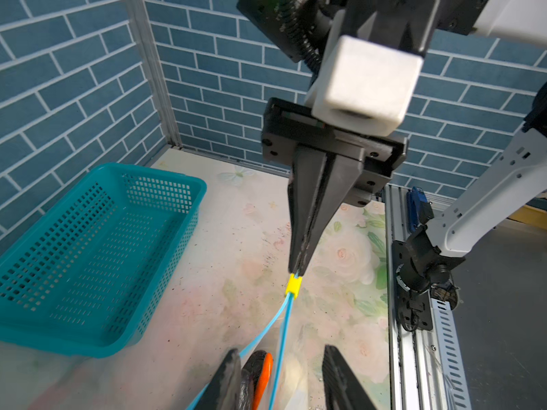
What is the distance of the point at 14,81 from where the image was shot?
420 mm

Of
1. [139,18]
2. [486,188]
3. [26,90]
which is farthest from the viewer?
[139,18]

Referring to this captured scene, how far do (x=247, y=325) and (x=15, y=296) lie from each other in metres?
0.40

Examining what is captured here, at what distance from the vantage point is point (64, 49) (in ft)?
1.59

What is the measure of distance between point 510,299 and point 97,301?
0.89m

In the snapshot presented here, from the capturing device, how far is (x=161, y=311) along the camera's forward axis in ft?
1.45

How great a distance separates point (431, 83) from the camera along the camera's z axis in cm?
53.2

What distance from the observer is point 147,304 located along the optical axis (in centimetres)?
35.0

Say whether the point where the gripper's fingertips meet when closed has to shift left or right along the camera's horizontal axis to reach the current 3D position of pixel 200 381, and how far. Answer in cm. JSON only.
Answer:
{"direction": "left", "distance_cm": 12.5}

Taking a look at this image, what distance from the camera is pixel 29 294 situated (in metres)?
0.41

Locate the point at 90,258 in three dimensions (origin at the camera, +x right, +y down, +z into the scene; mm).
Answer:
(-398, 109, 507)

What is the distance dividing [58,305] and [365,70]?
0.61m

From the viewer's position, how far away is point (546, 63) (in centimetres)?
46.1

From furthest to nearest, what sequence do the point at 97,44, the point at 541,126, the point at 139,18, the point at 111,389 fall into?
the point at 139,18 > the point at 97,44 > the point at 111,389 > the point at 541,126

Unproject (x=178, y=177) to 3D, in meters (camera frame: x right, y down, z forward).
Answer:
(-0.217, -0.056, 0.538)

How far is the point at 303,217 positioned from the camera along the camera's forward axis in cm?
13.9

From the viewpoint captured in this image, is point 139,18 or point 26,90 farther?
point 139,18

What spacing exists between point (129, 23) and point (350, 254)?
2.500ft

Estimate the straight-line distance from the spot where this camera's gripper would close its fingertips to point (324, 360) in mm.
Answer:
18

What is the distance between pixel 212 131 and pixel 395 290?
2.265ft

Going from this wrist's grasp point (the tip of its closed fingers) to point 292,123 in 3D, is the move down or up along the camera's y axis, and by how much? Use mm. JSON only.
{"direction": "up", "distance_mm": 106}

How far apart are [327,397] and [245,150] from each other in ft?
2.52

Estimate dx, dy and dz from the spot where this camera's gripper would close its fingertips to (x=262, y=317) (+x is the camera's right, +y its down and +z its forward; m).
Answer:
(-0.025, 0.152, 0.353)

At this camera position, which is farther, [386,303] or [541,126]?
[386,303]

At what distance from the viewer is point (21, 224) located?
0.46 m

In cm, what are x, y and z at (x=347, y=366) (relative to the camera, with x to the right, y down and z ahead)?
(2.6, 5.3, 7.5)

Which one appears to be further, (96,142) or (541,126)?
(96,142)
